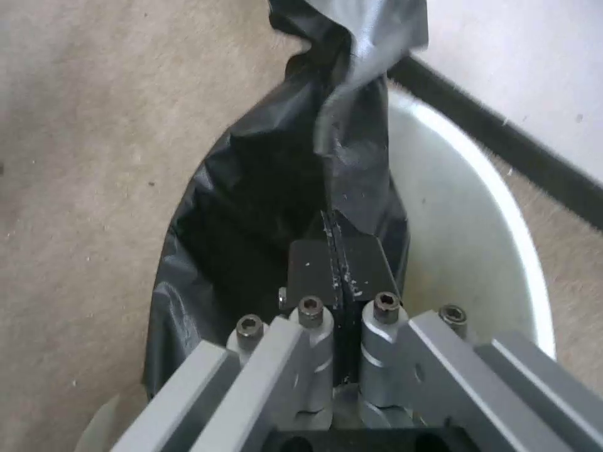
how far past pixel x=78, y=238 is pixel x=124, y=64, depth-wise
In mm, please. A rough figure will do. Leave out the unit. 82
Verify: pixel x=176, y=119 has smaller depth from the camera than pixel x=142, y=329. (yes/no) no
What depth would a depth sensor at the camera report for pixel x=514, y=180 (mm)? A rough figure will do. Leave out the unit. 497
